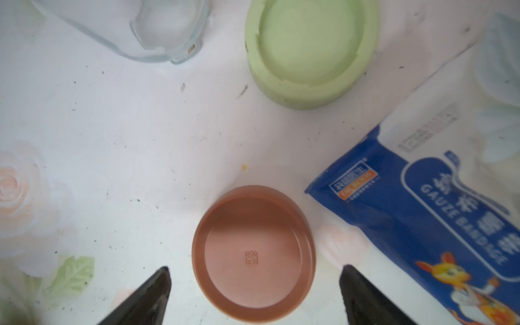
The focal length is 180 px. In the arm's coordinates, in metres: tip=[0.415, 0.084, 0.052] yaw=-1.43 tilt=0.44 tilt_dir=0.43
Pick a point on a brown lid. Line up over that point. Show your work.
Brown lid: at (253, 247)
Going straight down, the gripper lands at: (261, 251)
Offset right in the image ≈ -0.005 m
Offset up in the image ≈ 0.003 m
Image right, in the arm's axes = (cos(yaw), sin(yaw)) = (cos(-1.43), sin(-1.43)) = (0.140, -0.990)
Image up, in the arm's axes = (-sin(yaw), cos(yaw)) = (0.990, 0.140)
Move = offset right * image right + offset up * image up = -0.005 * (0.140, -0.990) + 0.003 * (0.990, 0.140) = (0.002, 0.005) m
Target = tip + move = (0.415, 0.084) + (0.002, 0.005) = (0.417, 0.089) m
Length of the move = sqrt(0.002^2 + 0.005^2) = 0.005 m
Lined up already (within 0.02 m)? 0.005 < 0.02, so yes
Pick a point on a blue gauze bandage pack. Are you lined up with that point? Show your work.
Blue gauze bandage pack: at (422, 211)
Going straight down, the gripper lands at: (261, 251)
Offset right in the image ≈ 0.084 m
Offset up in the image ≈ 0.031 m
Image right, in the arm's axes = (cos(yaw), sin(yaw)) = (cos(-1.43), sin(-1.43)) = (0.140, -0.990)
Image up, in the arm's axes = (-sin(yaw), cos(yaw)) = (0.990, 0.140)
Move = offset right * image right + offset up * image up = 0.084 * (0.140, -0.990) + 0.031 * (0.990, 0.140) = (0.042, -0.079) m
Target = tip + move = (0.415, 0.084) + (0.042, -0.079) = (0.457, 0.005) m
Length of the move = sqrt(0.042^2 + (-0.079)^2) = 0.089 m
Lined up (within 0.02 m)? 0.089 >= 0.02, so no
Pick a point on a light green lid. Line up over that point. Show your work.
Light green lid: at (312, 51)
Going straight down, the gripper lands at: (261, 251)
Offset right in the image ≈ 0.033 m
Offset up in the image ≈ 0.125 m
Image right, in the arm's axes = (cos(yaw), sin(yaw)) = (cos(-1.43), sin(-1.43)) = (0.140, -0.990)
Image up, in the arm's axes = (-sin(yaw), cos(yaw)) = (0.990, 0.140)
Move = offset right * image right + offset up * image up = 0.033 * (0.140, -0.990) + 0.125 * (0.990, 0.140) = (0.128, -0.015) m
Target = tip + move = (0.415, 0.084) + (0.128, -0.015) = (0.543, 0.069) m
Length of the move = sqrt(0.128^2 + (-0.015)^2) = 0.129 m
Lined up already (within 0.02 m)? 0.129 >= 0.02, so no
